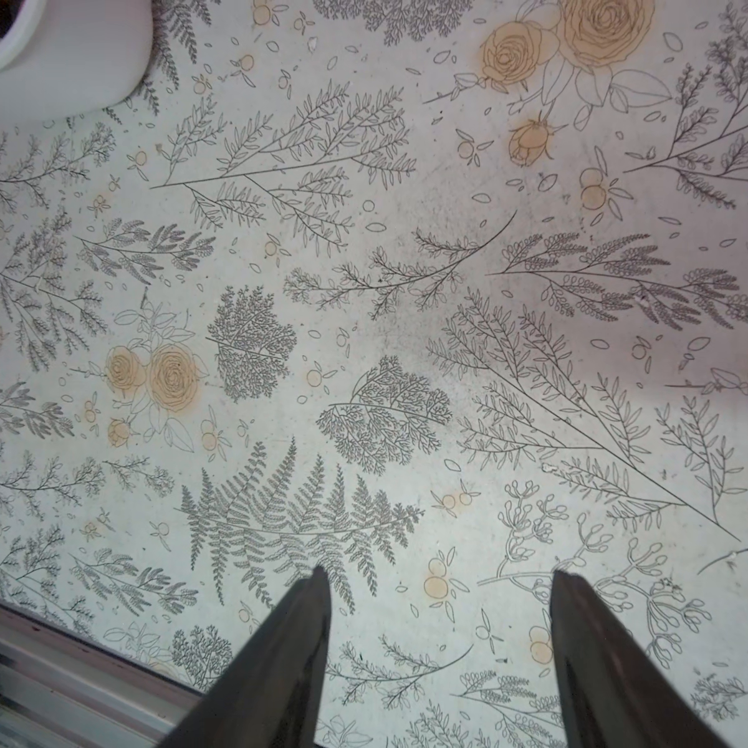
Question: how much do we translate the arm in the plane at right angles to the fingers to target the white storage box located at 67,63
Give it in cm.
Answer: 19.6 centimetres to the left, 12.3 centimetres up.

Question: The white storage box located at 67,63: still ahead of the fingertips after they advance 50 centimetres in the direction they face? Return a boolean.
Answer: False

